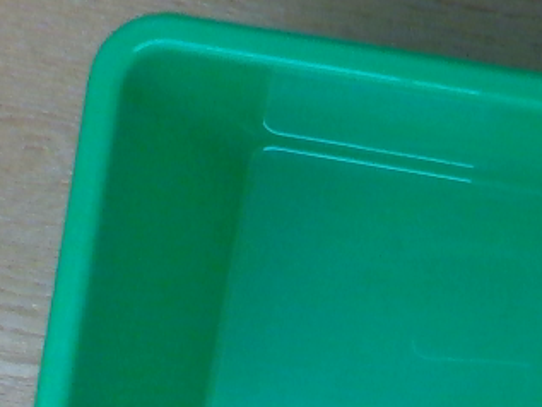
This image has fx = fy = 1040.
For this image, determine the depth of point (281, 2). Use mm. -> Maybe 364 mm.
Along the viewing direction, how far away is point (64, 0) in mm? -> Depth: 375 mm.
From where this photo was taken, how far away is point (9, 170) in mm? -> The camera is 380 mm from point (9, 170).
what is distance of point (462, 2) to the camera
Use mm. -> It's roughly 353 mm from the lens.
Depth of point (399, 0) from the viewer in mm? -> 356 mm from the camera.
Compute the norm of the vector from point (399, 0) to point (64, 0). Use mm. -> 115 mm or so.
